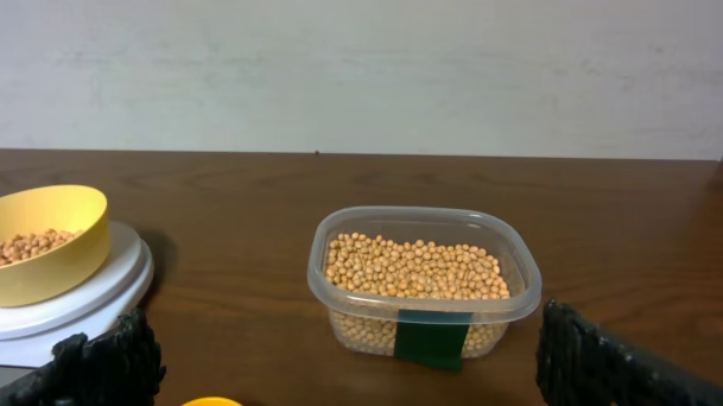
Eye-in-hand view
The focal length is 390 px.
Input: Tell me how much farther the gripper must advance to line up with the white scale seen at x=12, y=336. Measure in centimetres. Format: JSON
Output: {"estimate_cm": 13.8}
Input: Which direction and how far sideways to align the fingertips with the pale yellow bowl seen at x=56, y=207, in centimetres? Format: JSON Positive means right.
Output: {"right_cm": -25.3}
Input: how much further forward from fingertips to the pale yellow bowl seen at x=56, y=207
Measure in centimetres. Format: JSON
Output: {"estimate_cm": 23.6}
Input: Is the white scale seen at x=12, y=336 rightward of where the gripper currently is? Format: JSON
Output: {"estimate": false}
